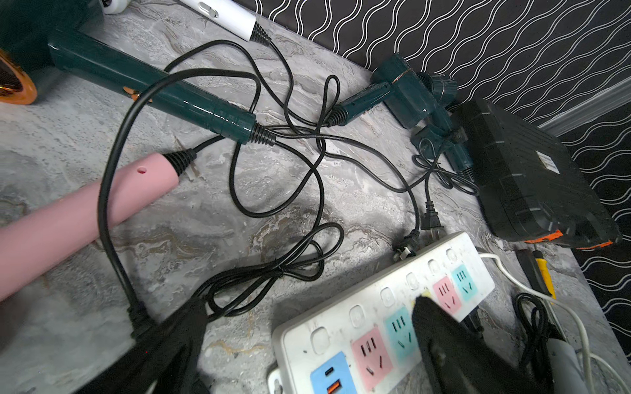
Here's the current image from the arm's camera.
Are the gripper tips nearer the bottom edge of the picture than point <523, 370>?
No.
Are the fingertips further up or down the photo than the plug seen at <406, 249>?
In the photo, the fingertips appear further down.
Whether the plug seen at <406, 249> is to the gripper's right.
yes
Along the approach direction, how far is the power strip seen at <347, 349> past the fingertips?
That'd be 4.5 cm.
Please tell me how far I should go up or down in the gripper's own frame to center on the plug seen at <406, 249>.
Shift 9.8 cm down.
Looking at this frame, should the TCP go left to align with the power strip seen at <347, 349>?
no
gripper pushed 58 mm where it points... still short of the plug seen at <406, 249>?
yes
